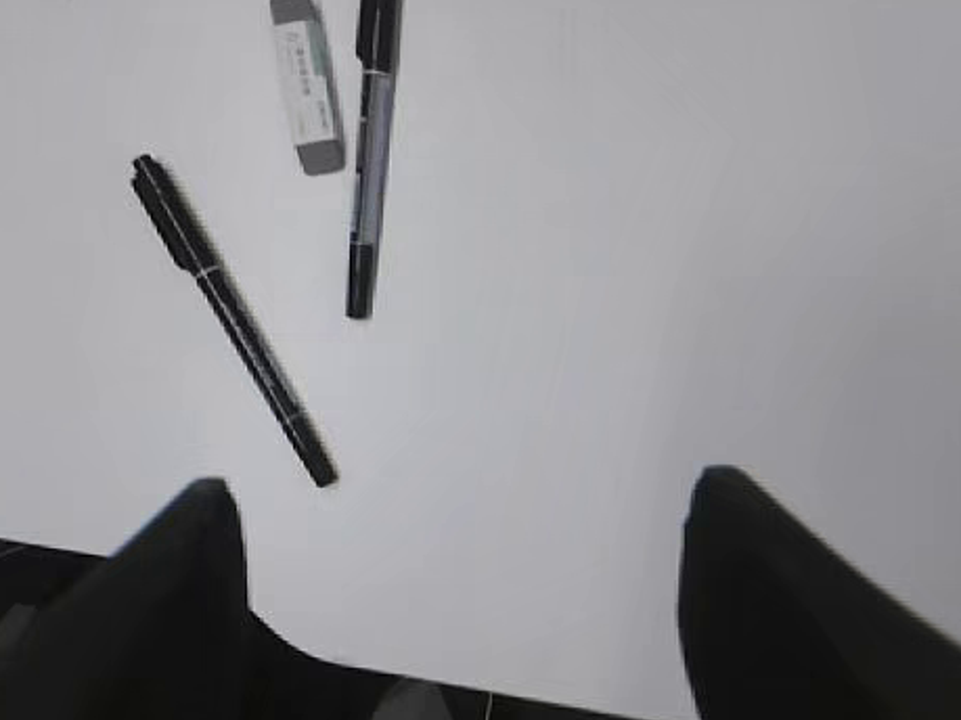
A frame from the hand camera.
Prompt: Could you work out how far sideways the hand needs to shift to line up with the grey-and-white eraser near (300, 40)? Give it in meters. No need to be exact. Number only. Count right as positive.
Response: -0.06

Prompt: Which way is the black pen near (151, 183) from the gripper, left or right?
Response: left

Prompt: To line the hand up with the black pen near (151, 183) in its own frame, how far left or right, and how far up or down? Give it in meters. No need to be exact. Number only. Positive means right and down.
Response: (-0.11, 0.03)

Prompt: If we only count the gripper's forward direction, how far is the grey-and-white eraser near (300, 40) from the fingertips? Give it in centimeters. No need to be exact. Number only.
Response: 29

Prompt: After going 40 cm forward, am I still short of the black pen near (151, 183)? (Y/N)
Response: N

